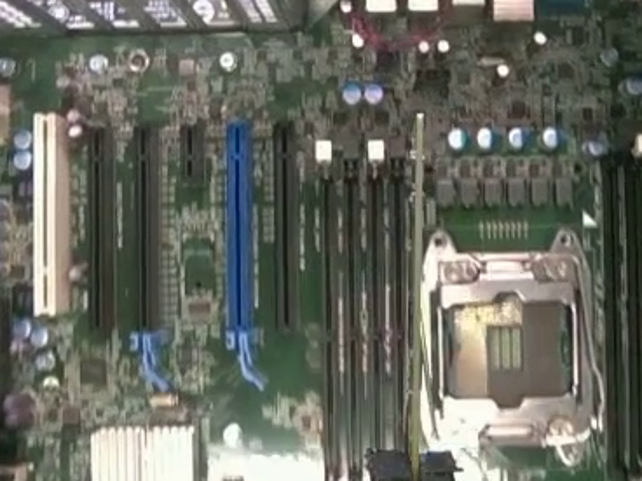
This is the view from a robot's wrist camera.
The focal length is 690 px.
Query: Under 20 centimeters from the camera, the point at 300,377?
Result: no
